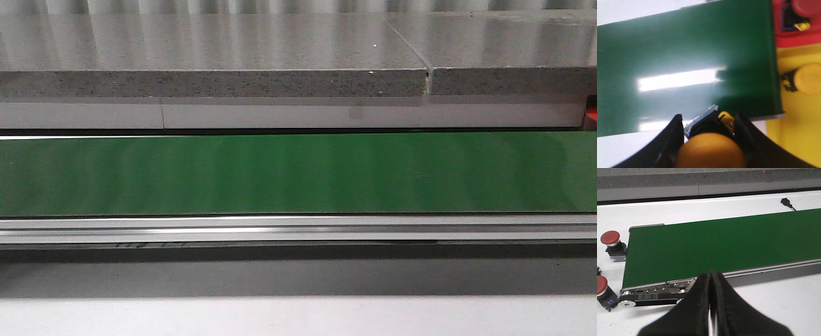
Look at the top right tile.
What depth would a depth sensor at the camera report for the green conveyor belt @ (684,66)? 21.6 cm
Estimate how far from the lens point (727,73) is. 20.9 cm
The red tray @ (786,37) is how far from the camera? 24.0 cm
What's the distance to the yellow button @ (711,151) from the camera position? 8.0 cm
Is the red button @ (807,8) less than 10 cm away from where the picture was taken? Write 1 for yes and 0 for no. 0
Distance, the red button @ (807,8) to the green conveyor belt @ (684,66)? 15.4 cm
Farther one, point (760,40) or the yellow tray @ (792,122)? the yellow tray @ (792,122)
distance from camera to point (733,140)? 11.2 cm
